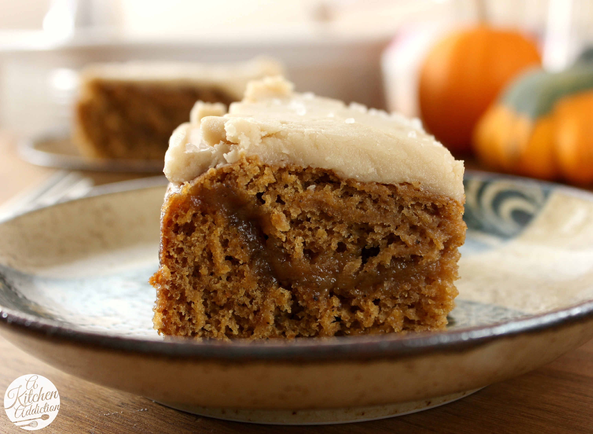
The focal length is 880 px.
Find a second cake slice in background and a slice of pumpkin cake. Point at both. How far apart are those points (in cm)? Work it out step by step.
Second cake slice in background: at (151, 102), depth ≈ 34.9 cm
Slice of pumpkin cake: at (307, 221), depth ≈ 18.3 cm
Offset in the image plane ≈ 7.5 cm
Depth offset = 34.9 − 18.3 = 16.6 cm
Distance = √(offset in the image plane² + depth offset²) = √(7.5² + 16.6²) = 18.2 cm
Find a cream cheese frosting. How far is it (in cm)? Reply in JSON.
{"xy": [313, 140], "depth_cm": 17.8}
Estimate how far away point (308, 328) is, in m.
0.188
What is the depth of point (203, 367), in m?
0.146
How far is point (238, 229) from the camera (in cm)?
18.2
